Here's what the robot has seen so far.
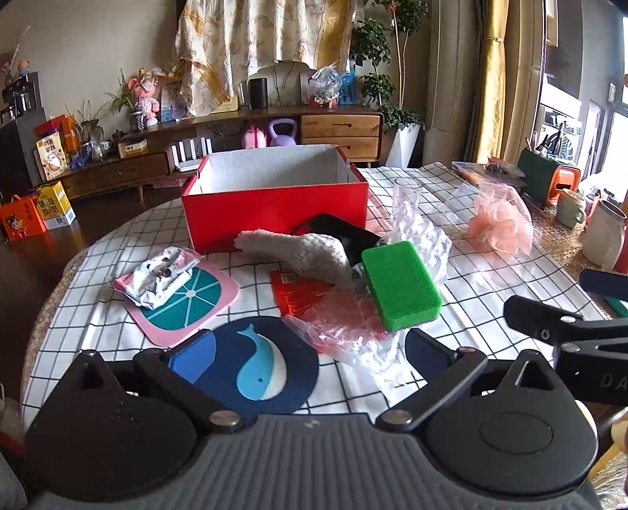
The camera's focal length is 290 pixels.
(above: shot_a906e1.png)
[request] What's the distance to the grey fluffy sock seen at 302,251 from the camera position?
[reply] 0.373m
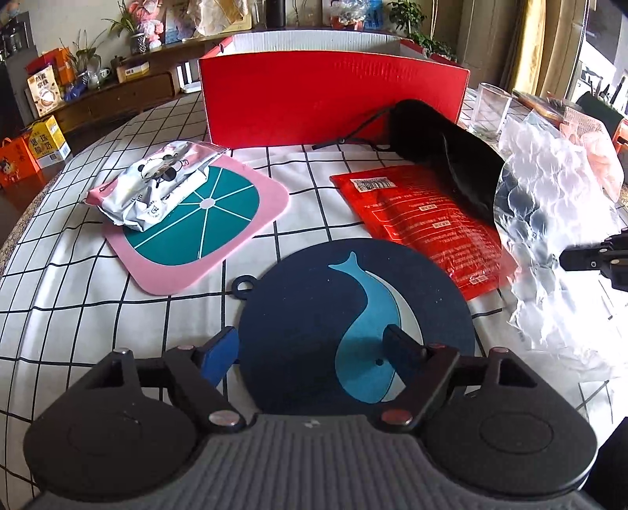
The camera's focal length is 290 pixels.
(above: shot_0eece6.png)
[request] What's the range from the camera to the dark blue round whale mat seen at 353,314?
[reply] 0.172m
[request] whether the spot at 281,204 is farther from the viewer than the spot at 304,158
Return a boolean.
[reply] false
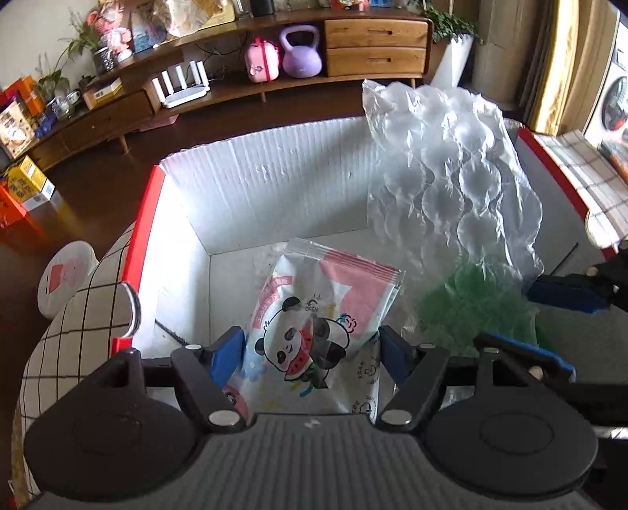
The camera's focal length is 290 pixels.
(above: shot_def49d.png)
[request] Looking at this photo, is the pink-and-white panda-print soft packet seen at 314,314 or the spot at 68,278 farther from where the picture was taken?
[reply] the spot at 68,278
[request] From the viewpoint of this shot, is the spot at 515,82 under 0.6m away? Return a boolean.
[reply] false
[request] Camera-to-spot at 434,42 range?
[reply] 1.035m
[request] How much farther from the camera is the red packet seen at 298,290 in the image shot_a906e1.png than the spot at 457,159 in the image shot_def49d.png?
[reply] 0.232m
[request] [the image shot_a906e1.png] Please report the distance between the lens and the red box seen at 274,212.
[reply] 0.425m
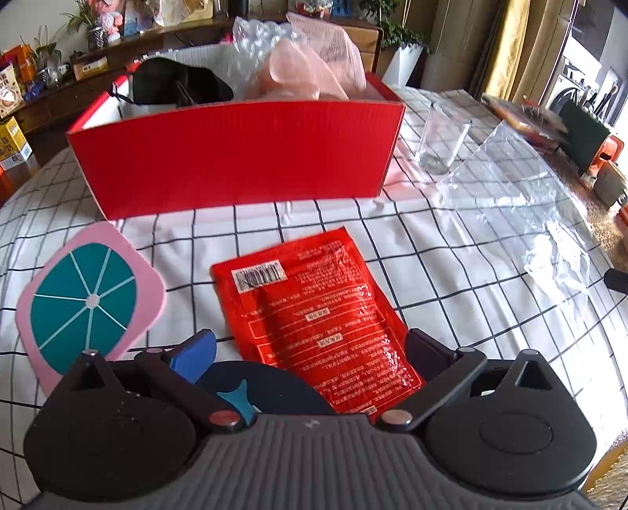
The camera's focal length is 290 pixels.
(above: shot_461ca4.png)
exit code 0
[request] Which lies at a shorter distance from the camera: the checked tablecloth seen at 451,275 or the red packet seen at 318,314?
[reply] the red packet
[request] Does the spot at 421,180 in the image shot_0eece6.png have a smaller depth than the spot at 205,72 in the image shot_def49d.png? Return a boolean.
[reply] true
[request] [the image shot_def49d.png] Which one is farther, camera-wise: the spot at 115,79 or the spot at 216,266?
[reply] the spot at 115,79
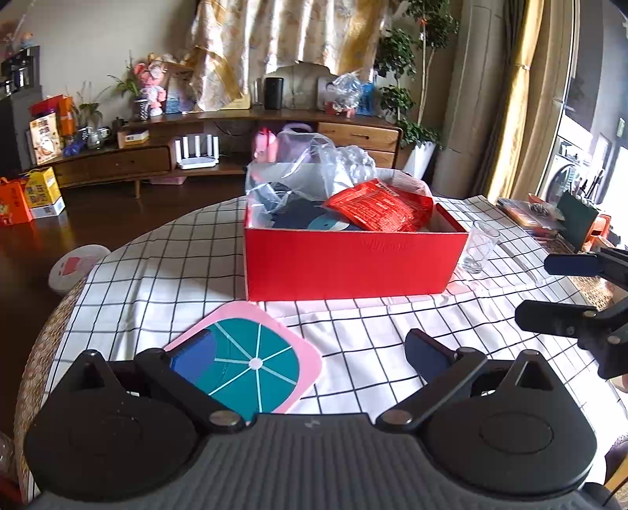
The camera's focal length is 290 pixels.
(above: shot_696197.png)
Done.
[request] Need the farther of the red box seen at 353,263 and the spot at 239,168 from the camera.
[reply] the spot at 239,168
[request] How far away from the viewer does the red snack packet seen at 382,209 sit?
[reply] 0.393m
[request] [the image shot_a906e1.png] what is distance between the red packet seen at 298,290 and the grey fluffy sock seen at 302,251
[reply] 0.054m
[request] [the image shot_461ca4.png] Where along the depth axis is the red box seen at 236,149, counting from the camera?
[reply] 0.211m
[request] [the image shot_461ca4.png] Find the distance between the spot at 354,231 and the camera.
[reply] 0.259m
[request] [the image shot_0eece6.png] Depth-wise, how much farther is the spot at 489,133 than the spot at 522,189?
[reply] 0.140m
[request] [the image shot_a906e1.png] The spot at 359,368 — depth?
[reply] 0.279m
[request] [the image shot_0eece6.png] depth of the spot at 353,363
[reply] 0.153m
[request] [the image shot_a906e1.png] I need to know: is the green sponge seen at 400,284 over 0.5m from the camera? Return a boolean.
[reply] false
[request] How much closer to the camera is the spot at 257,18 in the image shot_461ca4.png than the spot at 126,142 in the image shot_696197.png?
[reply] 0.229m
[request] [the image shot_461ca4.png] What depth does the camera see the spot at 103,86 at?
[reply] 1.065m
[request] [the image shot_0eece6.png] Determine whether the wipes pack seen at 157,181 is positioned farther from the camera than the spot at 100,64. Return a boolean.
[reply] false
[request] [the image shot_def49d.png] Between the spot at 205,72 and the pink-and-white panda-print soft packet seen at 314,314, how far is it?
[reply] 1.628m
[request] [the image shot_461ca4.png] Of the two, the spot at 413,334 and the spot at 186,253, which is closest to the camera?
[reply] the spot at 413,334
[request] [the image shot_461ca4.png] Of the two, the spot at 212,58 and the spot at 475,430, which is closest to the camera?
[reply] the spot at 475,430
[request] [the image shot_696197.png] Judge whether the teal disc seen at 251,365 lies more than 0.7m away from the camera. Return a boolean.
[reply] false
